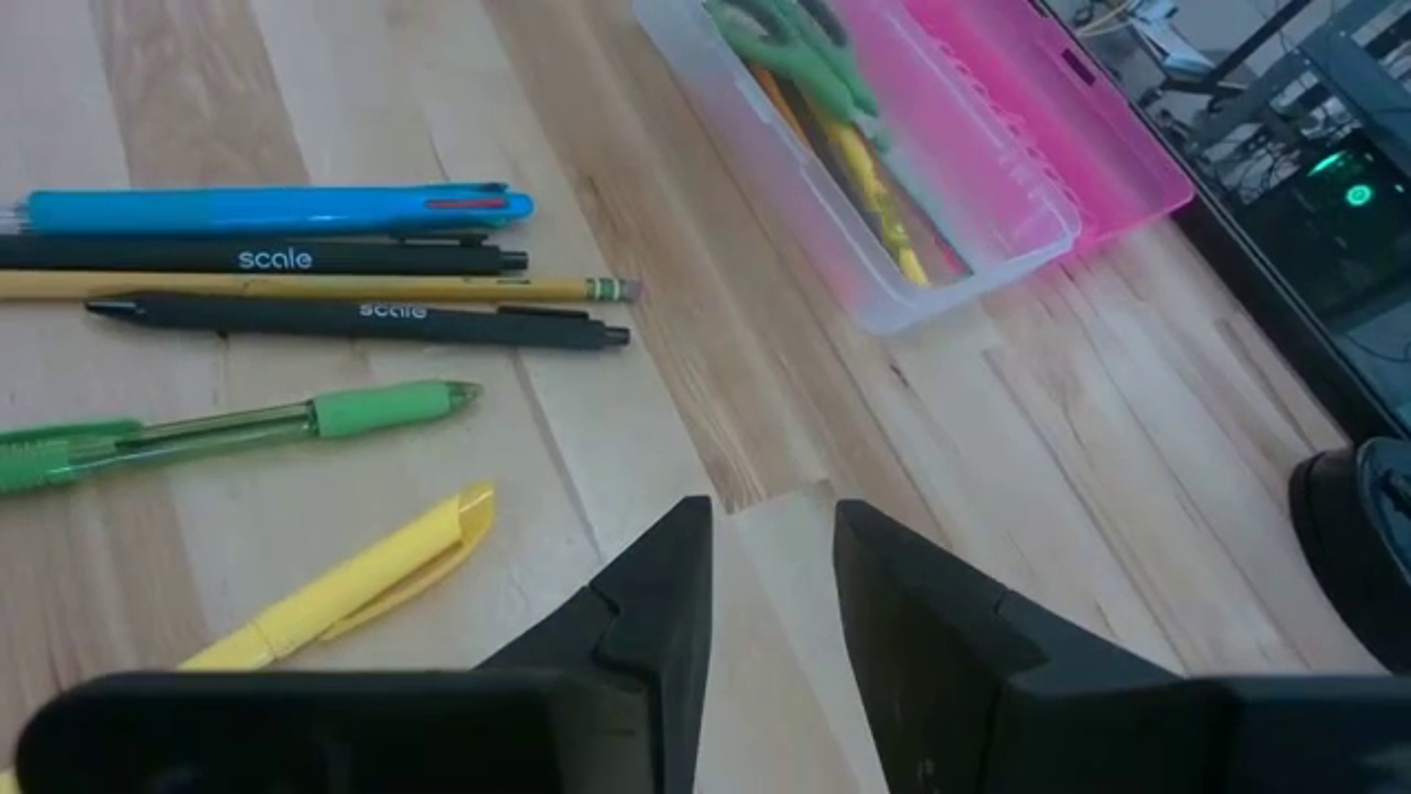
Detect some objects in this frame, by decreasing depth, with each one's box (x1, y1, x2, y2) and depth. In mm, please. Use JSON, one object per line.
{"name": "green scissors", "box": [703, 0, 955, 249], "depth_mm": 340}
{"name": "yellow highlighter", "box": [807, 97, 930, 287], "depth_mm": 333}
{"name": "blue pen", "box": [11, 183, 534, 236], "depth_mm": 232}
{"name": "black pen", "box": [0, 234, 527, 276], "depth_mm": 226}
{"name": "black pen", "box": [86, 293, 631, 351], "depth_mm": 202}
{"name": "yellow pencil", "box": [0, 271, 642, 302], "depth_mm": 183}
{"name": "yellow highlighter", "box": [179, 483, 494, 670], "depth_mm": 178}
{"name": "green pen", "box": [0, 382, 483, 494], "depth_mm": 160}

